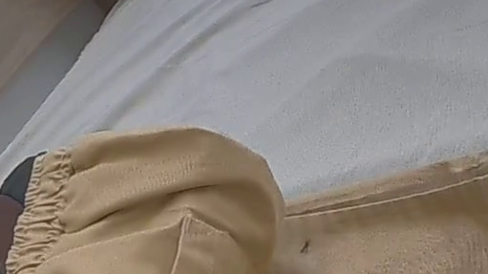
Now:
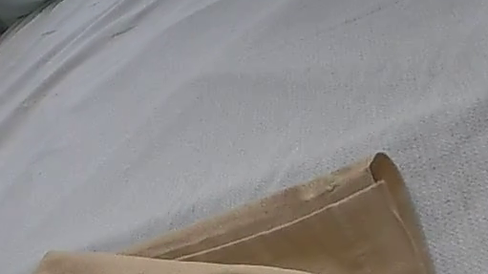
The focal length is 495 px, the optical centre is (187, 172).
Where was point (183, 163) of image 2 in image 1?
[339, 133]
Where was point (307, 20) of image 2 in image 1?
[449, 15]
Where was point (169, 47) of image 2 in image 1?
[314, 24]
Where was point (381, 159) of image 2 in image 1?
out of view
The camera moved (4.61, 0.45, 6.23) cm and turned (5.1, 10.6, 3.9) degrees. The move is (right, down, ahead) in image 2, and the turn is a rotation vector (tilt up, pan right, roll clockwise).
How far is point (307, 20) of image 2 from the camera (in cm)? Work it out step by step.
Same point in image 1: (449, 15)
Lens distortion: too large to triangulate
Depth: about 33.9 cm
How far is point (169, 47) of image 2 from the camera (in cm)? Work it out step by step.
Same point in image 1: (314, 24)
Lens distortion: too large to triangulate
Depth: about 46.7 cm
